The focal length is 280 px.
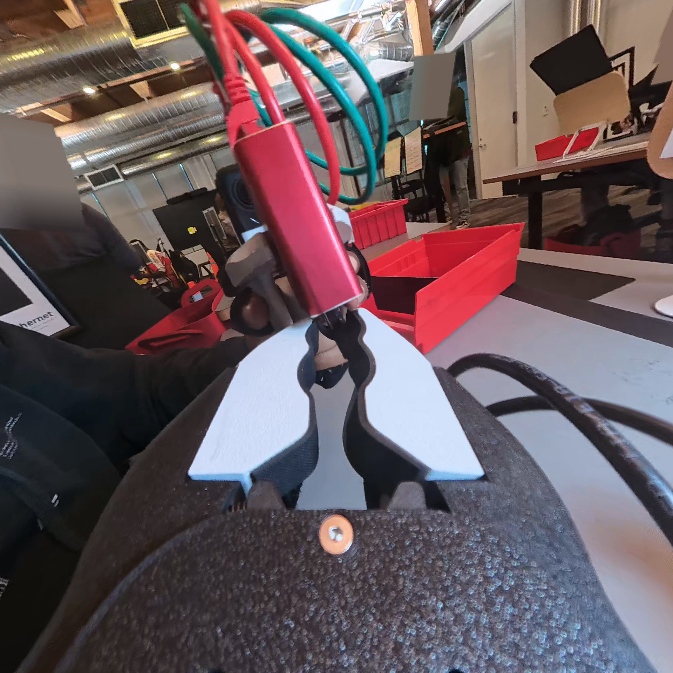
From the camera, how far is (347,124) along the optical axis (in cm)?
482.4

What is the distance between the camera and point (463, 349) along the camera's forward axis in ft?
1.292

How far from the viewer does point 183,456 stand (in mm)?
67

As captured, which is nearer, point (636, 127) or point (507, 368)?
point (507, 368)

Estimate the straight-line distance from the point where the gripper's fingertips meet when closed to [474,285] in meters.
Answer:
0.363

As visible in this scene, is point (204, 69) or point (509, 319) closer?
point (509, 319)

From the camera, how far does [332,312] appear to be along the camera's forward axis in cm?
12.3

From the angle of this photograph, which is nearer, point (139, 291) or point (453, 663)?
point (453, 663)

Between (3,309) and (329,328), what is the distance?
74.4 cm

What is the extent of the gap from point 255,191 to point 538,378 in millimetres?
116

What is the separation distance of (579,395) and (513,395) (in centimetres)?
5.6

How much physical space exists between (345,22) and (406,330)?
561.6cm

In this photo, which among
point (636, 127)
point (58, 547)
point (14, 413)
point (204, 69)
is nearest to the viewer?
point (58, 547)

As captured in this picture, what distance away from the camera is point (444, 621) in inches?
1.59

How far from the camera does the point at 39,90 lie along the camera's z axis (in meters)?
2.660

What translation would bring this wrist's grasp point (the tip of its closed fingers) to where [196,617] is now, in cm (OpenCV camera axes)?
(-2.0, 4.9, -10.4)

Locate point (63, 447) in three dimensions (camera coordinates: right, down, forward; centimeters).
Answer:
(-27.1, 11.0, 28.1)

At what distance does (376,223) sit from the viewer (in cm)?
91.7

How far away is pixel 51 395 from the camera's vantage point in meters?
0.311

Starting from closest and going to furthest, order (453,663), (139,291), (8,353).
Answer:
(453,663), (8,353), (139,291)

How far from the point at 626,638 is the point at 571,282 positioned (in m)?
0.555

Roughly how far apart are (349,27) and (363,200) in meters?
5.819

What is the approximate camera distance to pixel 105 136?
4.216 meters

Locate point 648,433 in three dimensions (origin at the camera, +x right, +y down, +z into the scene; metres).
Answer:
(0.241, 0.075, 0.218)

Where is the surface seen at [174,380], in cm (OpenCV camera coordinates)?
(-21.3, 5.8, 37.1)

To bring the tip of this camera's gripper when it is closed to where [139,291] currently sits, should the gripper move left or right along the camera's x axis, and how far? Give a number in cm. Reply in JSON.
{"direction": "left", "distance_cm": 78.8}

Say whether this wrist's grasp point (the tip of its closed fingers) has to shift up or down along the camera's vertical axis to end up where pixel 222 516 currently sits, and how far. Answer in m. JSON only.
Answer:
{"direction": "down", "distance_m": 0.042}
